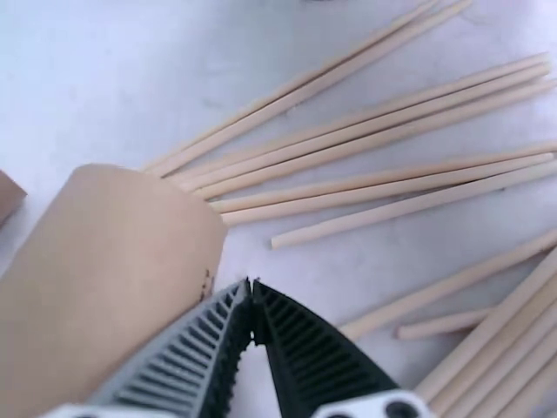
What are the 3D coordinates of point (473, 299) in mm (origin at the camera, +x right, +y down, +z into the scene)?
(77, 35, 156)

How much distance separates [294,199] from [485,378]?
98 millimetres

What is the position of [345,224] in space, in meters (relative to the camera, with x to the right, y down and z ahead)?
(0.029, 0.006, 0.169)

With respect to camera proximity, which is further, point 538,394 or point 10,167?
point 10,167

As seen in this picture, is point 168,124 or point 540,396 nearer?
point 540,396

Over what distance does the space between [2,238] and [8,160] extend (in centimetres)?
4.0

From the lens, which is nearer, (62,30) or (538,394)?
(538,394)

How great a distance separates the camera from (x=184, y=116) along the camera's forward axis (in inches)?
7.70

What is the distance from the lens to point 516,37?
0.195 metres

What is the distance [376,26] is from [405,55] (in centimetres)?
2.2

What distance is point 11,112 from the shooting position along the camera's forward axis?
0.206 m

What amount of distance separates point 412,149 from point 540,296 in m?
0.077

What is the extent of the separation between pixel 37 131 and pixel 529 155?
0.234 meters

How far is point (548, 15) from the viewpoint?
197 millimetres

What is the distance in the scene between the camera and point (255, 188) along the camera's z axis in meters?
0.180

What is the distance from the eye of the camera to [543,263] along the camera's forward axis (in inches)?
5.99

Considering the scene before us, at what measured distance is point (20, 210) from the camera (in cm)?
18.5

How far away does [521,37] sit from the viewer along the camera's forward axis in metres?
0.195

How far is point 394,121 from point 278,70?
6.4cm

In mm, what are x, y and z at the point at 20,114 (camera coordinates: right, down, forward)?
(-134, -50, 205)

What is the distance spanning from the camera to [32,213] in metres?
0.184
